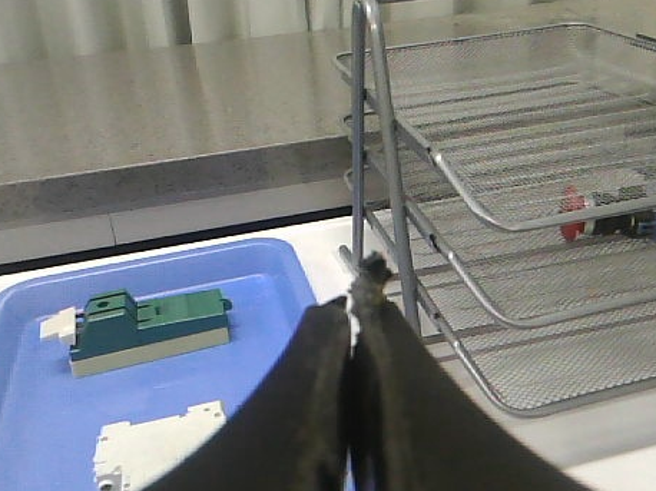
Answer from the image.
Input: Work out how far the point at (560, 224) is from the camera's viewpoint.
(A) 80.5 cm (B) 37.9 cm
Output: B
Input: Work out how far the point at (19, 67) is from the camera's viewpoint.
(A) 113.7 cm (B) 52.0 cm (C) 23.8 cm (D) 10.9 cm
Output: A
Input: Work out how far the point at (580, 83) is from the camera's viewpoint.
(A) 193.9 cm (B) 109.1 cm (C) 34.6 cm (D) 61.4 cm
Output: D
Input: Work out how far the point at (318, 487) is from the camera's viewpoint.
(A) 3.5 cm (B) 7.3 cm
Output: B
